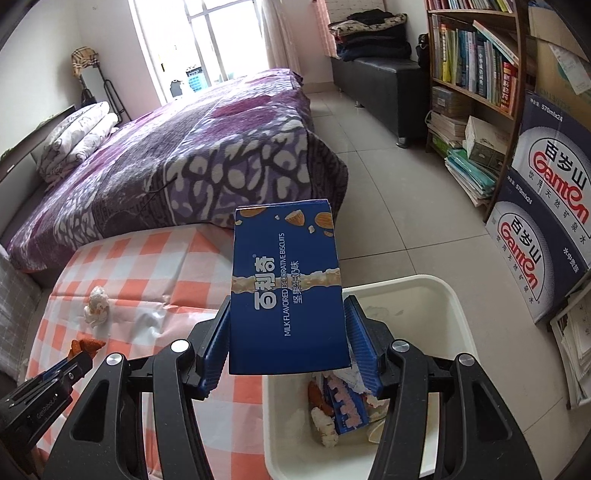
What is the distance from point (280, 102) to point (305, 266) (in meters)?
0.559

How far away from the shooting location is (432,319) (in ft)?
0.837

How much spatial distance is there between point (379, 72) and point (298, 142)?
0.824 metres

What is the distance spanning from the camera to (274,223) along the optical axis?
0.125m

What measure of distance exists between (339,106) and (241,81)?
770 millimetres

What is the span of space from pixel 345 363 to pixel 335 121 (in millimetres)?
1453

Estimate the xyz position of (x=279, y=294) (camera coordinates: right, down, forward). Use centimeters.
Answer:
(-0.7, 2.4, 10.4)

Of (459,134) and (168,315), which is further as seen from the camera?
(459,134)

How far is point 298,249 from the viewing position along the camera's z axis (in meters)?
0.116

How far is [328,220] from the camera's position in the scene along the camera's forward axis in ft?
0.412

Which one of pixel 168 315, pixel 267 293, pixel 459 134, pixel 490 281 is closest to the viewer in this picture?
pixel 267 293

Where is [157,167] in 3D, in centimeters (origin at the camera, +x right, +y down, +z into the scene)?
(-27.9, -14.8, 40.2)

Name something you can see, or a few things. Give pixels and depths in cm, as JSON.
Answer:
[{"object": "white bin", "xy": [457, 311], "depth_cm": 20.7}, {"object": "blue biscuit box", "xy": [288, 288], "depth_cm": 10.5}]

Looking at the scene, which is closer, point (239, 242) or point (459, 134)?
point (239, 242)

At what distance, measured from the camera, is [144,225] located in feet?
1.424

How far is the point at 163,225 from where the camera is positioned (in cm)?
43.2

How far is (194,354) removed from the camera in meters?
0.070

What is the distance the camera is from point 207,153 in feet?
1.266
